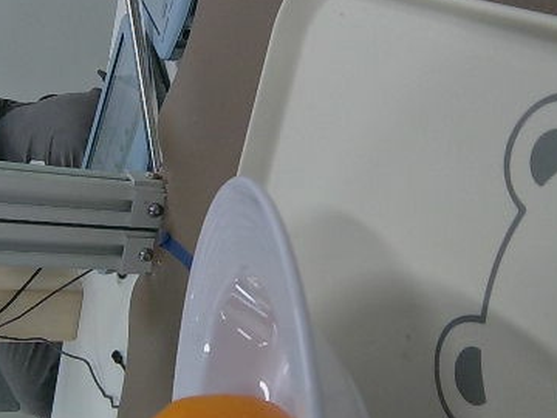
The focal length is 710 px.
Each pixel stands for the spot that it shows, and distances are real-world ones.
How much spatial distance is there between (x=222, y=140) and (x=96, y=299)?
0.742m

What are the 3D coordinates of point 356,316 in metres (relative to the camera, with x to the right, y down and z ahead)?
(0.030, 0.041, 0.276)

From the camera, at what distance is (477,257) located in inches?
8.66

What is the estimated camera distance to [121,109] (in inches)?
36.35

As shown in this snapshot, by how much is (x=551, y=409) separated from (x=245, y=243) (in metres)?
0.112

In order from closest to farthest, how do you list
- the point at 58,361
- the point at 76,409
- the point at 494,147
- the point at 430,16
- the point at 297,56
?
the point at 494,147, the point at 430,16, the point at 297,56, the point at 76,409, the point at 58,361

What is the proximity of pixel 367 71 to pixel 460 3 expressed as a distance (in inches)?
2.44

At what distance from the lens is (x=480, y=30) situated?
0.227m

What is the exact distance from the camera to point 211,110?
0.429 m

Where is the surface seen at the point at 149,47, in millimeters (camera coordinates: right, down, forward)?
(-155, -194, 842)

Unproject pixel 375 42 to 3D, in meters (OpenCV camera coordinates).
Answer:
(0.038, -0.065, 0.278)

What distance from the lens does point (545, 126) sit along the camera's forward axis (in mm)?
200

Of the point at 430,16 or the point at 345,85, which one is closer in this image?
the point at 430,16

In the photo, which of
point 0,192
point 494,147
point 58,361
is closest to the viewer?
point 494,147

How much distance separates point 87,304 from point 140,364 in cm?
66.3

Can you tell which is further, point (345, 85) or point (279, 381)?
point (345, 85)

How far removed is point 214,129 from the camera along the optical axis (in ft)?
1.384

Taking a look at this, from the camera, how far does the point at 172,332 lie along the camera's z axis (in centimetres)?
45.4

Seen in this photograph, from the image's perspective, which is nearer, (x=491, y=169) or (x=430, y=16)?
(x=491, y=169)

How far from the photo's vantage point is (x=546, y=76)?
0.201 m

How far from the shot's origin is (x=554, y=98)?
0.198m

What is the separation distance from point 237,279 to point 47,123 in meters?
1.138

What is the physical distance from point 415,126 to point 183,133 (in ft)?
0.793
